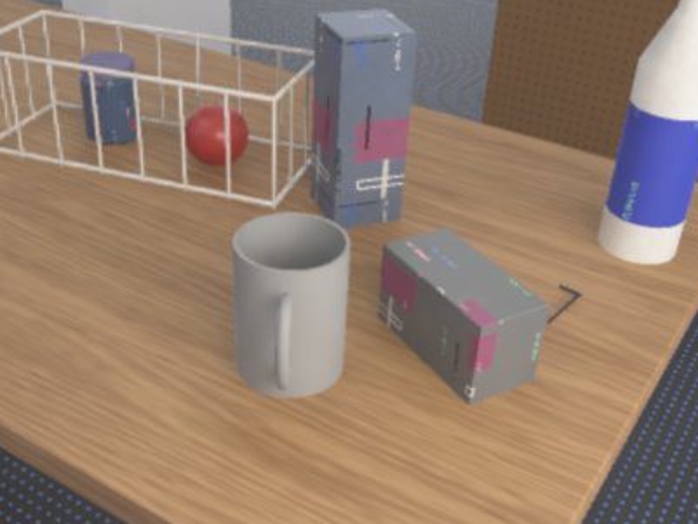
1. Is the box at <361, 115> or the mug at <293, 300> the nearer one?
The mug
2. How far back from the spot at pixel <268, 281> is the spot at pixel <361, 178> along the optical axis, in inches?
10.0in
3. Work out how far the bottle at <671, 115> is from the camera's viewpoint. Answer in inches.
31.3in
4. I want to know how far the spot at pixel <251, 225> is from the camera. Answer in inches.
26.6in
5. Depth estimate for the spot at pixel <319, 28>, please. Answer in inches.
33.5in
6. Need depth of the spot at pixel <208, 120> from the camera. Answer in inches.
38.2in
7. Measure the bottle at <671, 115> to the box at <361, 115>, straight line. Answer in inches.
10.9in
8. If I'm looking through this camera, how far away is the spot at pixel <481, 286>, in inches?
27.1in
